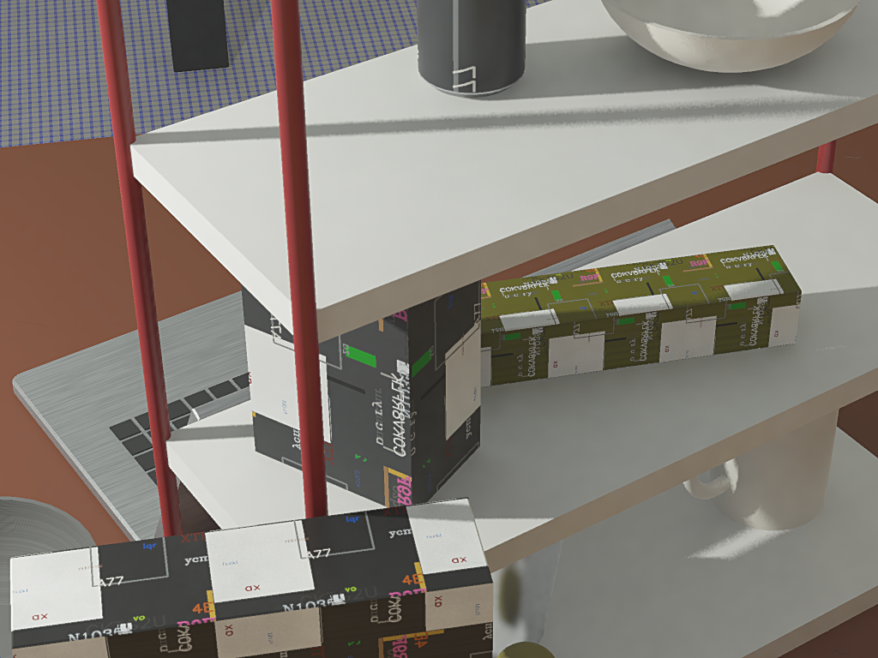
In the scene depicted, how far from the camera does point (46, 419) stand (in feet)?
4.454

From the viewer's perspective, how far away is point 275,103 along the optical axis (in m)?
0.965

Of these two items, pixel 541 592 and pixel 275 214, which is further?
pixel 541 592

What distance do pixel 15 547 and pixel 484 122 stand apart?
0.470 metres

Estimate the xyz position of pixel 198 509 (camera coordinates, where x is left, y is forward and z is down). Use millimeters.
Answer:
(145, 1199, 109)

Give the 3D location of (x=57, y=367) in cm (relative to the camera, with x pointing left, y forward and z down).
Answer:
(27.0, 140.4, 2.7)

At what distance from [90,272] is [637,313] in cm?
58.4

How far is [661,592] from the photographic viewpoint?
1211 mm

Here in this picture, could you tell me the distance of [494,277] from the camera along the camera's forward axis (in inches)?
59.34

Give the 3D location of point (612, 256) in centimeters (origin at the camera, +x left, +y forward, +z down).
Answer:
(-10.3, 117.8, -4.3)

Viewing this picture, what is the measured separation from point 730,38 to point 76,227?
0.763 meters

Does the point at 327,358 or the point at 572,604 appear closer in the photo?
the point at 327,358

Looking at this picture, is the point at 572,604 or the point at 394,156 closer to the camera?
the point at 394,156

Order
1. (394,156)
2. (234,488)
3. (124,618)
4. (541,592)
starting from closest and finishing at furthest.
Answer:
(124,618)
(394,156)
(234,488)
(541,592)

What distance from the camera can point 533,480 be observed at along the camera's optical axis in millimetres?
1018

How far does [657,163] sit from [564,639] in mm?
371

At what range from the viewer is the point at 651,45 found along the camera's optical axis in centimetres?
96.2

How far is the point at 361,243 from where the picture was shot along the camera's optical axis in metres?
0.868

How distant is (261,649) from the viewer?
84.8cm

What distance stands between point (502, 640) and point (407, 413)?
0.817 feet

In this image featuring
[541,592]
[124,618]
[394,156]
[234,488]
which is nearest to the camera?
[124,618]

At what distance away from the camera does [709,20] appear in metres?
1.020

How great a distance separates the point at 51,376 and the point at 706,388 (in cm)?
52.5
